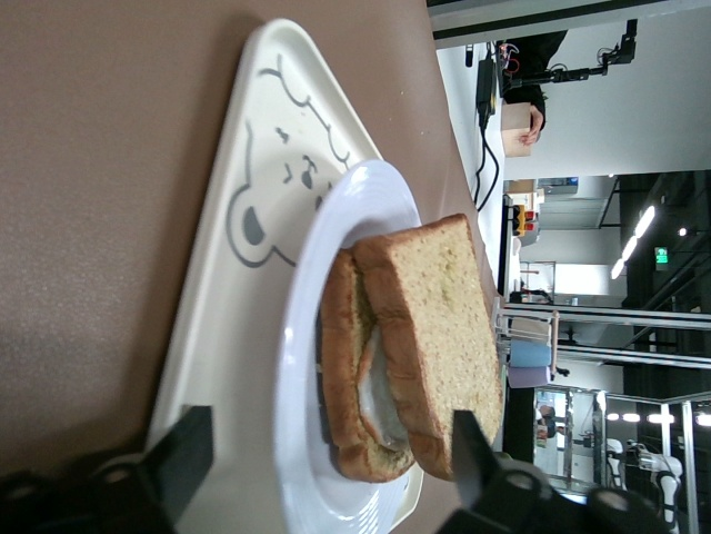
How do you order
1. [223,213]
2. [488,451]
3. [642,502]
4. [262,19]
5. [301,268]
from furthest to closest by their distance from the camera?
[262,19] > [223,213] > [301,268] > [488,451] > [642,502]

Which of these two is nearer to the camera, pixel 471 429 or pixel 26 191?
pixel 26 191

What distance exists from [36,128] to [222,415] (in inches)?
4.58

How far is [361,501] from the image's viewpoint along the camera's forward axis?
247 mm

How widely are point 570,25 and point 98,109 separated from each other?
40.1 centimetres

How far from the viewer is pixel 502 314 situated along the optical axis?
1309mm

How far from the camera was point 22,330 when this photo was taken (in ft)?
0.341

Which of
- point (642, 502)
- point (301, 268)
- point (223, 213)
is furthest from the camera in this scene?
point (223, 213)

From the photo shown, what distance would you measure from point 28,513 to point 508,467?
0.114 m

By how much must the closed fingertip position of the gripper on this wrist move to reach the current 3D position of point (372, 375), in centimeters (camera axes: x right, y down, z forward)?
(1.7, -1.2, 4.3)

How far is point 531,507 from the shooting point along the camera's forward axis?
97 mm

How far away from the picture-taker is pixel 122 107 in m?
0.128

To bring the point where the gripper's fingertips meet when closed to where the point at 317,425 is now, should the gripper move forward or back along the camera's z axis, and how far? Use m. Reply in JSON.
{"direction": "forward", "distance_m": 0.057}

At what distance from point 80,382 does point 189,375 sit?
0.130ft

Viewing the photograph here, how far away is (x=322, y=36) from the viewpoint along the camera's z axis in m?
0.243

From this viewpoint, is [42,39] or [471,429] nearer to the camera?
[42,39]

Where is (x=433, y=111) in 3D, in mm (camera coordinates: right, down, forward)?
(87, -186, 500)

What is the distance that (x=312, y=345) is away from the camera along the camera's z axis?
217 mm

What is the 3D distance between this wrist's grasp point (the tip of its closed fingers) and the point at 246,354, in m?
0.051

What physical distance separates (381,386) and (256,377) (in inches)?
2.33

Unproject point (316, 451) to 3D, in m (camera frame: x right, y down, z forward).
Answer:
(-0.022, 0.092, 0.220)

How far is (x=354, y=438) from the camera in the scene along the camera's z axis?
0.712 feet

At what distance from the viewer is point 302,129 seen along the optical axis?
22.3cm

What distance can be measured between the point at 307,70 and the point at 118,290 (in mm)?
149

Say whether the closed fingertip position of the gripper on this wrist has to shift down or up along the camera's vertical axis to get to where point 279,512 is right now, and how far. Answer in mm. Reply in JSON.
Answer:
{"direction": "down", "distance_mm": 57}

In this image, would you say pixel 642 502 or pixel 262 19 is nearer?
pixel 642 502

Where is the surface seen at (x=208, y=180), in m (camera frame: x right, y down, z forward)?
(-0.057, -0.035, 0.163)
